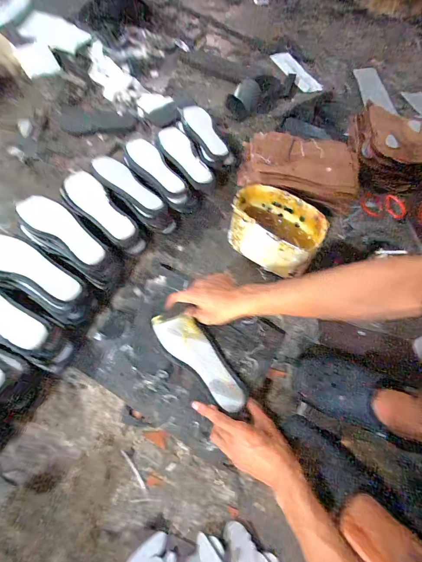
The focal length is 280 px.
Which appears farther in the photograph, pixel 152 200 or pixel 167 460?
pixel 152 200

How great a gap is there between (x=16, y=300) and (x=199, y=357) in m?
0.35

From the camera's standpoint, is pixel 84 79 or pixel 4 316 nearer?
pixel 4 316

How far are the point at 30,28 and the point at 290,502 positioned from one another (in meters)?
1.60

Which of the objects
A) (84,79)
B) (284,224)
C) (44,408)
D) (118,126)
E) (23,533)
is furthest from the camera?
(84,79)

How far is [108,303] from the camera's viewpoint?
22.70 inches

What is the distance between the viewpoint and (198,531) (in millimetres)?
425

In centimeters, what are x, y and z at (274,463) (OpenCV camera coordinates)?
(8.7, 25.4, 39.0)

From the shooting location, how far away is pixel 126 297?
604 millimetres

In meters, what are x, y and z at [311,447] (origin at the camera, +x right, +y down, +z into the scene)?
(0.163, 0.271, 0.457)

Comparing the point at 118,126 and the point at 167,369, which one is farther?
the point at 118,126

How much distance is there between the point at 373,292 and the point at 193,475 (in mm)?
405

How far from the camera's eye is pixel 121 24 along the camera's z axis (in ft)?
3.68

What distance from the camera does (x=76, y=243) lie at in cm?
57.4

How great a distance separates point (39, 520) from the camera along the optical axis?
1.398ft

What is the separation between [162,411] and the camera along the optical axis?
49.7 centimetres

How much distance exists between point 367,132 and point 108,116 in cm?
78.9

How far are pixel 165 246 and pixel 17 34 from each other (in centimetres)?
112.0

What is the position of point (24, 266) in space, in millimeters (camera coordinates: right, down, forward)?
(-347, -27, 524)

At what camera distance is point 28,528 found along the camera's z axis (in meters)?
0.42

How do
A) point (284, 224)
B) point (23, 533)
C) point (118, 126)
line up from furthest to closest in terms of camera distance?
point (118, 126) → point (284, 224) → point (23, 533)

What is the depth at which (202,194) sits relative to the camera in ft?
2.33

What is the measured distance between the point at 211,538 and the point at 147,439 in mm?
171
